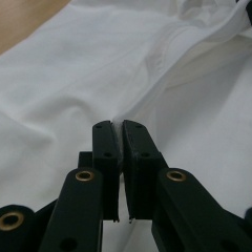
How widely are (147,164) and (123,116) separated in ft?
0.26

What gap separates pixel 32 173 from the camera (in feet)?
0.42

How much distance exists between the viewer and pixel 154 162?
0.255ft

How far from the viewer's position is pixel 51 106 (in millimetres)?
169

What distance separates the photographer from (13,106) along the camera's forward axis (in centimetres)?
17.2

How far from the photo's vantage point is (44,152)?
0.14 meters

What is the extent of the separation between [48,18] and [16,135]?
0.547ft

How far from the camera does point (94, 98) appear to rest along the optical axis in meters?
0.17

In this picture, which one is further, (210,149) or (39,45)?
(39,45)

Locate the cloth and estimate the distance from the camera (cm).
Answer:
(32, 94), 18.0 cm

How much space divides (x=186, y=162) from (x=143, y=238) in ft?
0.20

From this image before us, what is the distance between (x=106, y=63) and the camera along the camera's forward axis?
0.20 metres

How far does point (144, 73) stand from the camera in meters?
0.19

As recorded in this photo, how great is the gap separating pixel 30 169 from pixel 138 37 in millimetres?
163

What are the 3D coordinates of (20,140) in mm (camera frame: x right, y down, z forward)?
(-74, 10, 151)

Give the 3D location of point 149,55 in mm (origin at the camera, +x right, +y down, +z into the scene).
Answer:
(20, -63, 207)

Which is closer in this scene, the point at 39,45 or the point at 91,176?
the point at 91,176

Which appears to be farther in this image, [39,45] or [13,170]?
[39,45]
